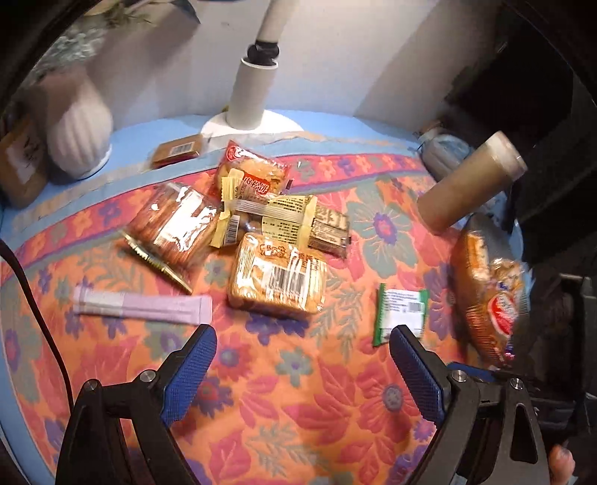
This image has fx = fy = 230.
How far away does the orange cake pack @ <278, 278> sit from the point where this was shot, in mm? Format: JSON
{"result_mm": 178}
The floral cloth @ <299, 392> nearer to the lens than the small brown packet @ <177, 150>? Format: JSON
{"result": true}
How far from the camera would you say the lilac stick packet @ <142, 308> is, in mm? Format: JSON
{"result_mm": 160}
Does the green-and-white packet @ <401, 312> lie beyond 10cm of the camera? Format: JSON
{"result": true}
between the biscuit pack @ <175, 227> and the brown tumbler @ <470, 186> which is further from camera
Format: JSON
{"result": "brown tumbler"}
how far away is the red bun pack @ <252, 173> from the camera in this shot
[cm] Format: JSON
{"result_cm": 20.7}
